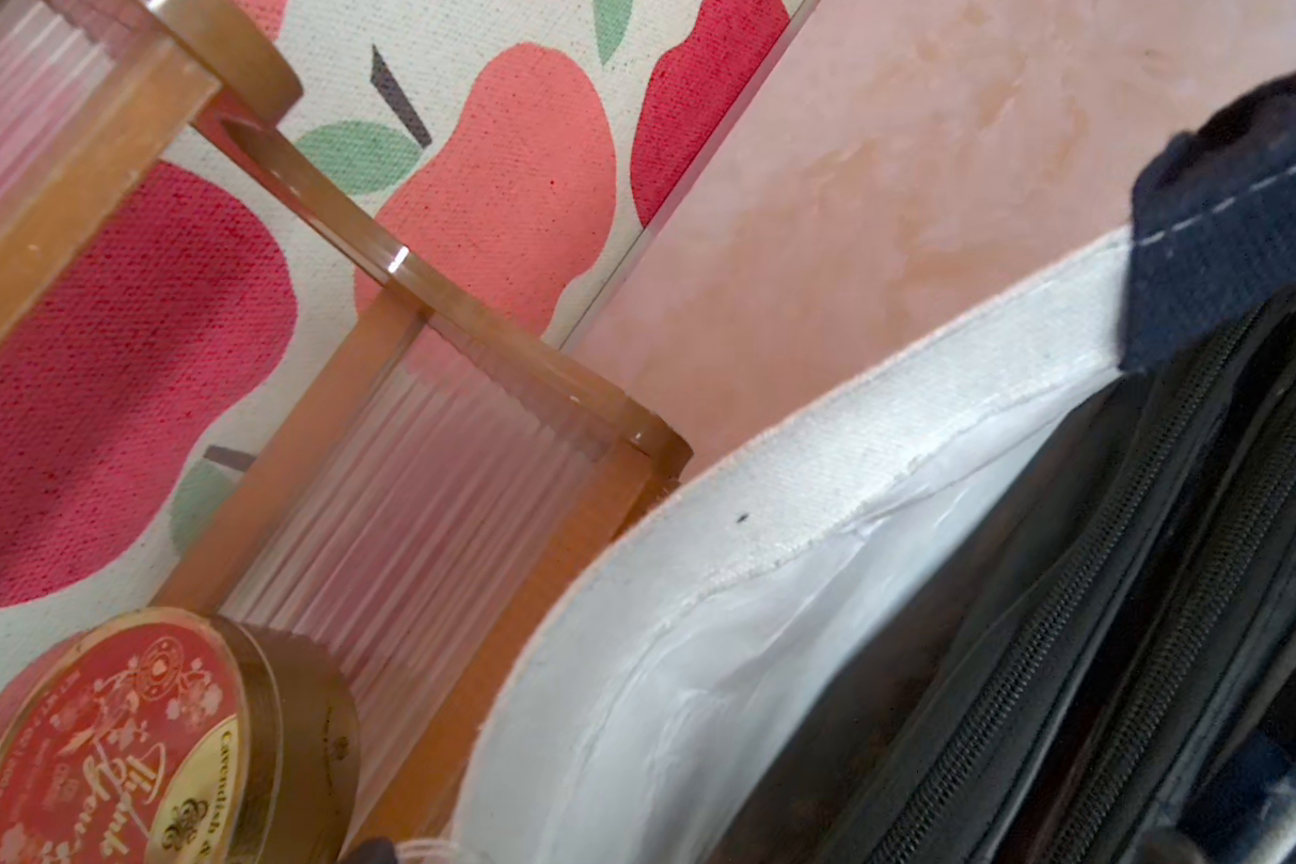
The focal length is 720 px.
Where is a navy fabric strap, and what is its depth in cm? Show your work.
Pixel: (1249, 197)
Edge pixels: (1200, 129), (1291, 281)
Span in pixels = √((1291 − 1200)² + (281 − 129)²) = 177 px
Actual span ≈ 2.3 cm
Distance = focal length × actual span ÷ span in pixels = 720 × 2.3 ÷ 177 = 9.4 cm
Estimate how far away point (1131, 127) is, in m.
0.390
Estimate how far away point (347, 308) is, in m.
0.354
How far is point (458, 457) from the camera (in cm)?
25.2
